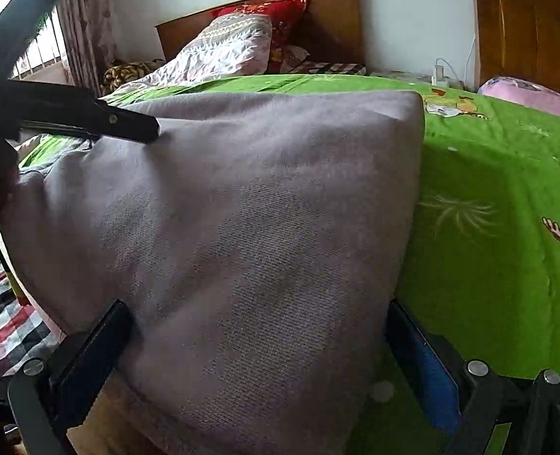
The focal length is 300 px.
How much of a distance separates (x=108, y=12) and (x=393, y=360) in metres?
2.739

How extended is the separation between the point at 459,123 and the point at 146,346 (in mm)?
388

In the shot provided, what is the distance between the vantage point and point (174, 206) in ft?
0.415

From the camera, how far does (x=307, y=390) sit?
73 millimetres

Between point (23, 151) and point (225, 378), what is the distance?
103.5 cm

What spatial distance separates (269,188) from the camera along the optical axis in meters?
0.125

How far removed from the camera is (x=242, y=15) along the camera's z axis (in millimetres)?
1241

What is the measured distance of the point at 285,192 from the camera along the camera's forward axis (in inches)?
4.83

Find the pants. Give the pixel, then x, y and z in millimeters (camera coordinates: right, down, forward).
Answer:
(246, 229), at (-12, 1, 111)

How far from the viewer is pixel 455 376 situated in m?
0.065

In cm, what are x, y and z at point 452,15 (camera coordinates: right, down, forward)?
(86.6, -100.9, 102.9)

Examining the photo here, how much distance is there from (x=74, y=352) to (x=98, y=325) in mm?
15

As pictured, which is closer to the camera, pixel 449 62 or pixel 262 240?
pixel 262 240

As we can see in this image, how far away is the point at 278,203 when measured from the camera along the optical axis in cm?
11.8

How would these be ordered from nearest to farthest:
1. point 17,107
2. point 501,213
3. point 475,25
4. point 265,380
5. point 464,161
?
point 265,380 < point 17,107 < point 501,213 < point 464,161 < point 475,25

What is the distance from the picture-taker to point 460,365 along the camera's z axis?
69 mm

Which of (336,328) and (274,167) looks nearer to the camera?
(336,328)

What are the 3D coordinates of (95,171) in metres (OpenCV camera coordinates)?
(-0.121, -0.037, 0.172)
